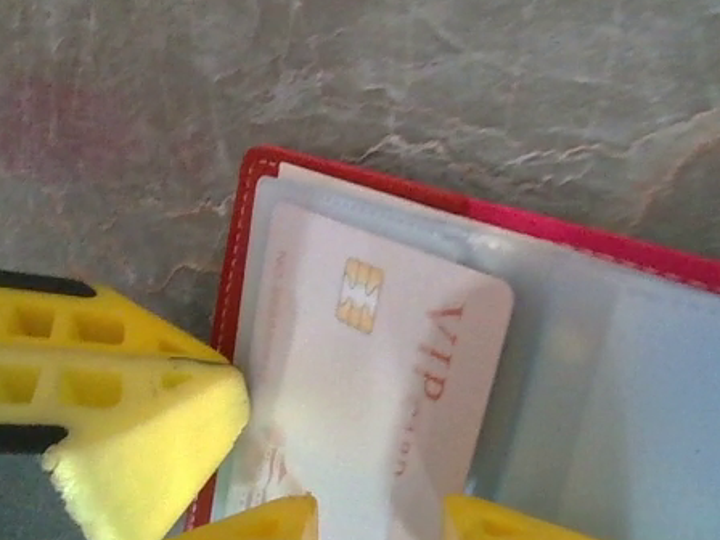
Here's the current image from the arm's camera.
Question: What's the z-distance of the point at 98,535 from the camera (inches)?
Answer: about 4.1 in

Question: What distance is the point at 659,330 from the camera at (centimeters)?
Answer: about 8.4 cm

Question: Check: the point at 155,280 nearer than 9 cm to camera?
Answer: no

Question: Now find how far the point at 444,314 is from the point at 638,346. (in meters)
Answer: about 0.029 m

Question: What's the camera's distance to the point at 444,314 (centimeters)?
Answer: about 9.8 cm

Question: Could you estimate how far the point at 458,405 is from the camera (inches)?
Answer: about 3.8 in

